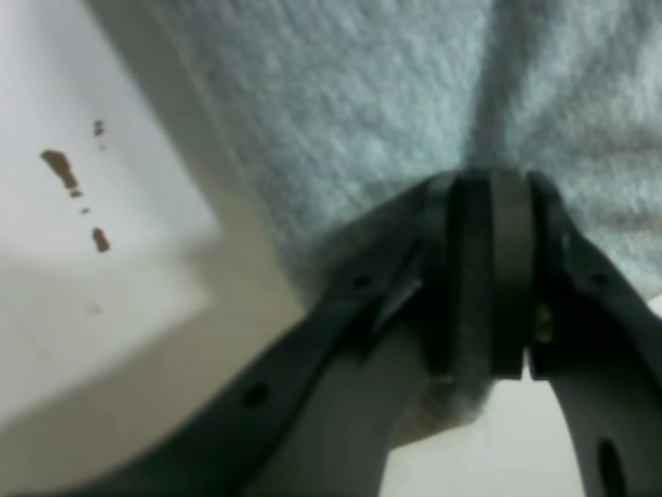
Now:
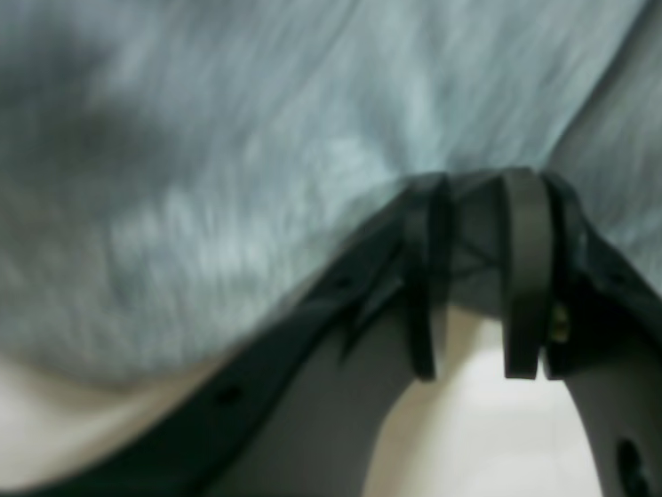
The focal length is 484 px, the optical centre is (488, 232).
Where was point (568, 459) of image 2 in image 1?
[495, 416]
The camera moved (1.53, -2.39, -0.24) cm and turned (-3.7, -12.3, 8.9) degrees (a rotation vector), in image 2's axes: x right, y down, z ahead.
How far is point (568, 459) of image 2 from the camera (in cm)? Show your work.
In image 1: (495, 416)
Lens distortion: small
Corrected for the turn = (495, 416) rotated by (3.7, 12.3, -8.9) degrees = (626, 375)
Shift in y = 375 - 459 = -84 px
Pixels from centre = 375 - 232 = 143 px
Depth = (focal length · move down - pixels from centre · move ahead) / shift = (484 · (-2.39) - 143 · (-0.24)) / (-84) = (-1156.76 - (-34.32)) / (-84) = -1122.44 / (-84) = 13.4 cm
